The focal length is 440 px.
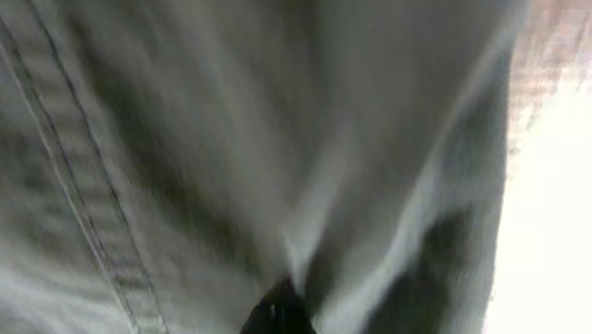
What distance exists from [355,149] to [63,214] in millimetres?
63

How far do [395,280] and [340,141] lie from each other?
37 mm

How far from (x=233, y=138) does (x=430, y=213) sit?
0.042 m

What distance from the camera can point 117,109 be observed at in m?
0.081

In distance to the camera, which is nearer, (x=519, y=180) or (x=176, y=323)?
(x=519, y=180)

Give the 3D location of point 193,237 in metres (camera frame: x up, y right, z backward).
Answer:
(-0.015, -0.022, -0.094)

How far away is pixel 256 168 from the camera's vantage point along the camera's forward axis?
0.283ft

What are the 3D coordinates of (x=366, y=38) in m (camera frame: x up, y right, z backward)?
(0.020, 0.011, -0.071)

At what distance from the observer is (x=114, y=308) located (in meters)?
0.106

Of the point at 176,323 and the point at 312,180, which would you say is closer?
the point at 312,180

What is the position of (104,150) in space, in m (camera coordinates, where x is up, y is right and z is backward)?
(0.003, -0.037, -0.084)

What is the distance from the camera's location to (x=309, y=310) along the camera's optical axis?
0.101 meters

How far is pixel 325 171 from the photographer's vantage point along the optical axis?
0.085 metres

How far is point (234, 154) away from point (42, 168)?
0.129ft

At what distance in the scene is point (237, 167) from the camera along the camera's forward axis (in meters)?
0.087

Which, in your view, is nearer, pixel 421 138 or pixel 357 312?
pixel 421 138

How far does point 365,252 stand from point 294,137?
0.100ft

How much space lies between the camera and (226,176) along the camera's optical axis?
88 millimetres

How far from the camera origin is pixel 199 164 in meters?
0.087

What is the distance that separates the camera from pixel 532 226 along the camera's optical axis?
93 millimetres

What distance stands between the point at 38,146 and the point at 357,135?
62mm
